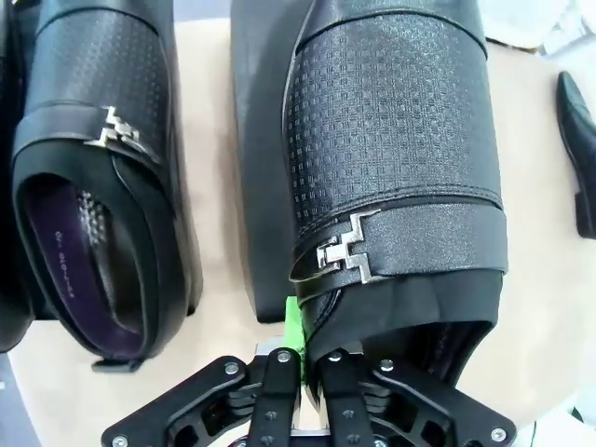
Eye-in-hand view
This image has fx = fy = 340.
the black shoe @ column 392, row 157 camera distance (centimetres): 9.9
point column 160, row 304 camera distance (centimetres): 16.0
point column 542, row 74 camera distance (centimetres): 39.3
